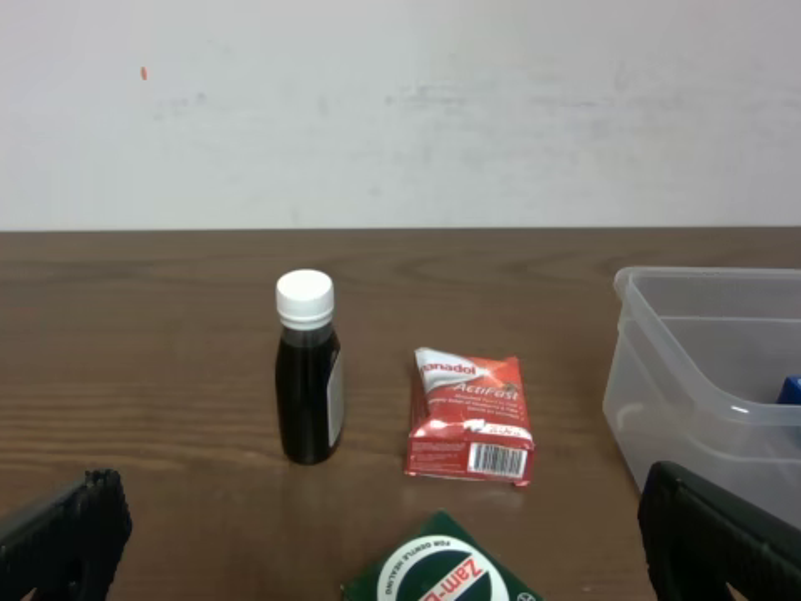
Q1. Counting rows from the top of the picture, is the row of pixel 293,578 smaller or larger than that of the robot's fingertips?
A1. Larger.

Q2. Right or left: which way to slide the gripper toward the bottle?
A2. Left.

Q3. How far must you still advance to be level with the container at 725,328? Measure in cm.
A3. 20.0cm.

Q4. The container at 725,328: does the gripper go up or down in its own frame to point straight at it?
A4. Down.

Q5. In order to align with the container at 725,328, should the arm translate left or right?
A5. Right.

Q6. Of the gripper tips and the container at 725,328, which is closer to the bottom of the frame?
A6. The gripper tips.

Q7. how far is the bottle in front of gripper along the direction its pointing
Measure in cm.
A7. 17.3cm.

